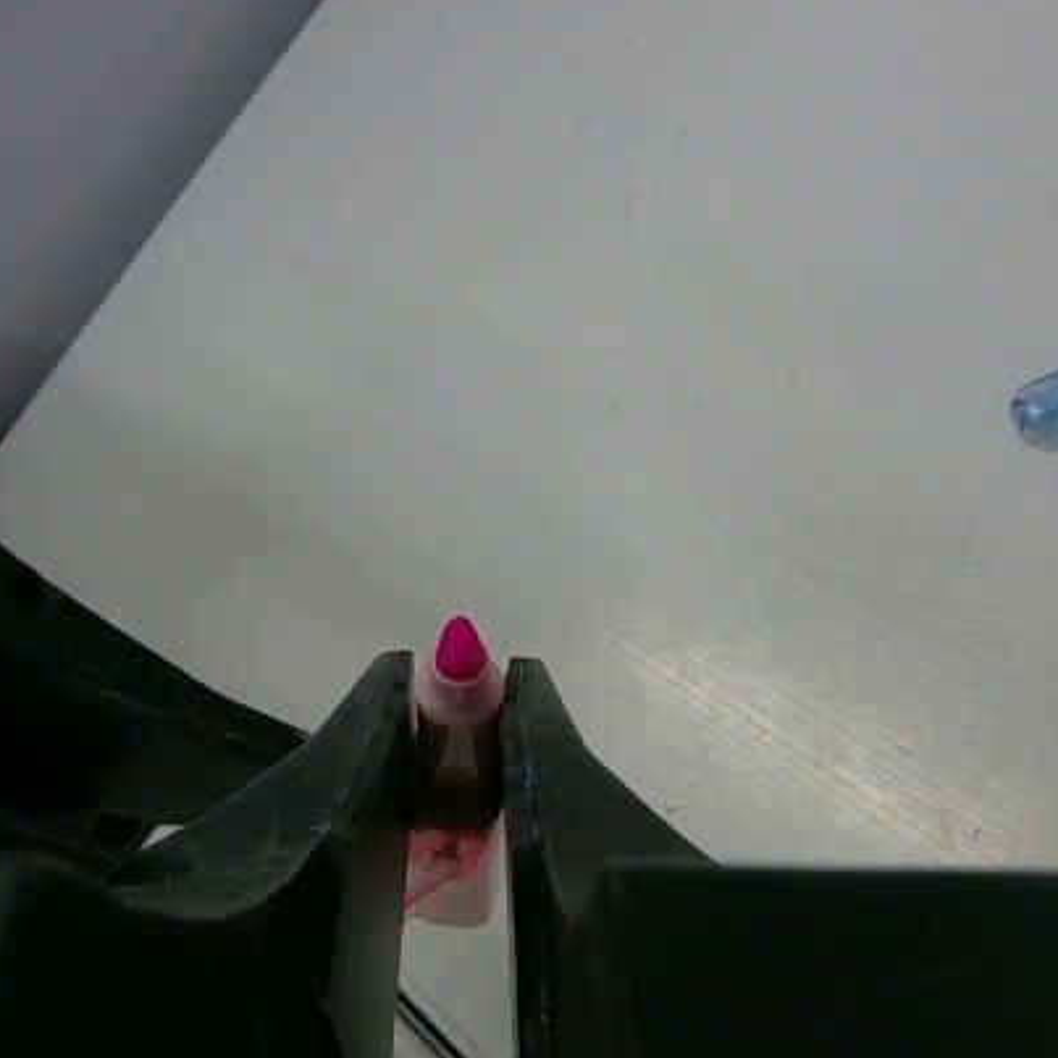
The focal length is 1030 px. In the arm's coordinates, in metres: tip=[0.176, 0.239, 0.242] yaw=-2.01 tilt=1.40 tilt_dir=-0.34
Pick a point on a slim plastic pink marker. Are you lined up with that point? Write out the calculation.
Slim plastic pink marker: pixel (458, 689)
Spot straight below the gripper: (859, 915)
Gap right in the picture ≈ 0.013 m (as if seen from straight overhead; perspective puts the point's pixel left of the landing spot)
Gap up in the picture ≈ -0.011 m (as if seen from straight overhead; perspective puts the point's pixel above the landing spot)
Picture right, in the arm's axes = (cos(yaw), sin(yaw)) = (cos(-2.01), sin(-2.01)) = (-0.425, -0.905)
Picture up, in the arm's axes = (-sin(yaw), cos(yaw)) = (0.905, -0.425)
Move = gap right * picture right + gap up * picture up = 0.013 * (-0.425, -0.905) + (-0.011) * (0.905, -0.425) = (-0.015, -0.007) m
Target = tip + move = (0.176, 0.239) + (-0.015, -0.007) = (0.161, 0.232) m
Length of the move = sqrt((-0.015)^2 + (-0.007)^2) = 0.017 m
Lined up (within 0.02 m)? 0.017 < 0.02, so yes
